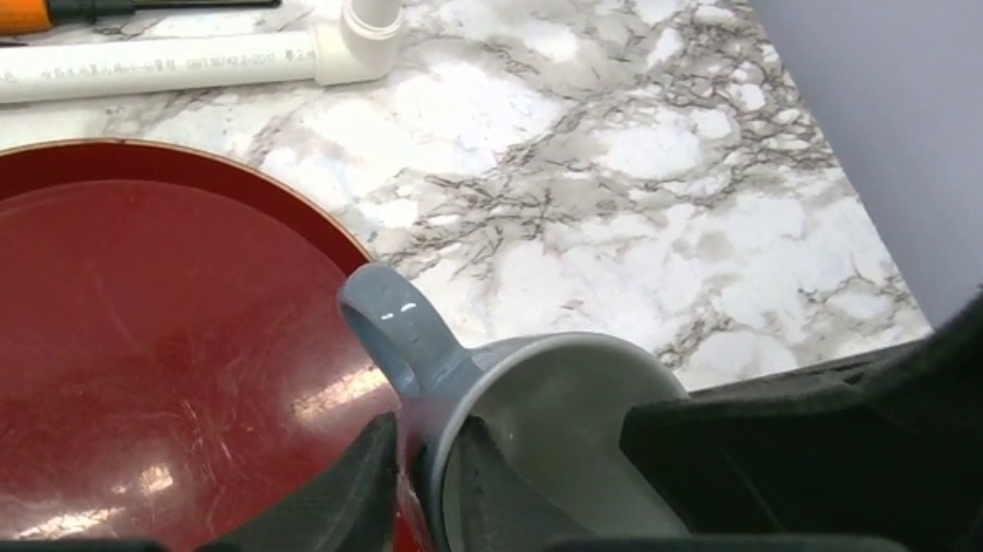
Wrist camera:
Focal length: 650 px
The red tray at pixel [145, 368] lies, in relation to the pale grey mug at pixel [554, 397], on the left side of it in the image.
toward the red tray at pixel [145, 368], the camera-relative depth direction for the pale grey mug at pixel [554, 397]: farther
